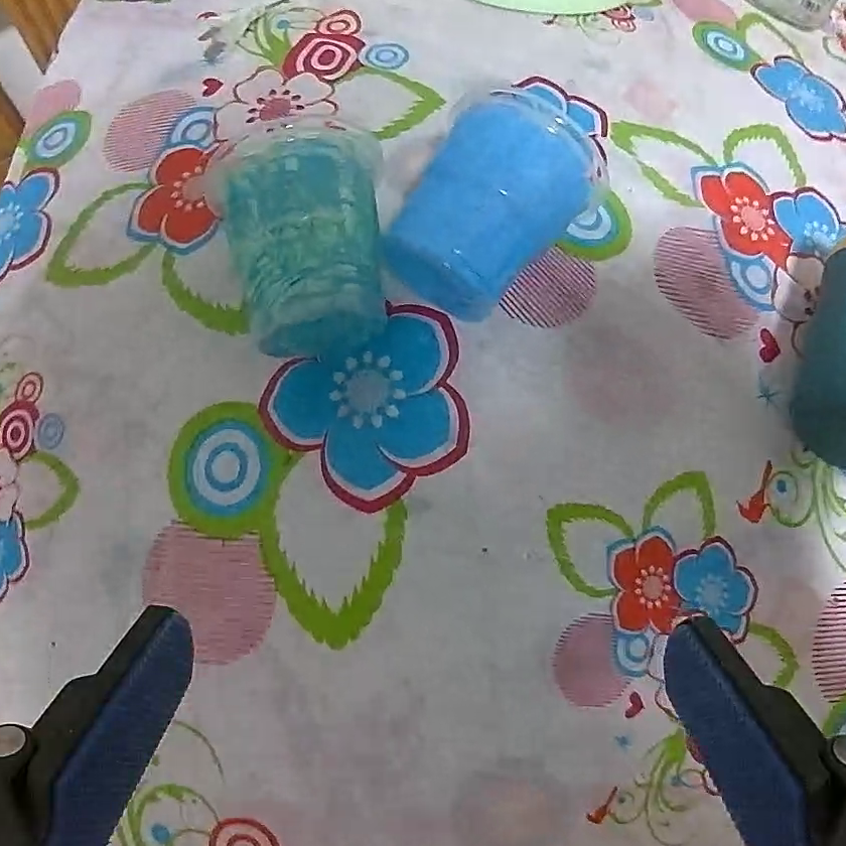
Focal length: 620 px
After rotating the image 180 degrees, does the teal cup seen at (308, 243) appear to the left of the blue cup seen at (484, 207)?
no

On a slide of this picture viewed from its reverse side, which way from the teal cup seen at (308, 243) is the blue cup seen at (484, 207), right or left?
left

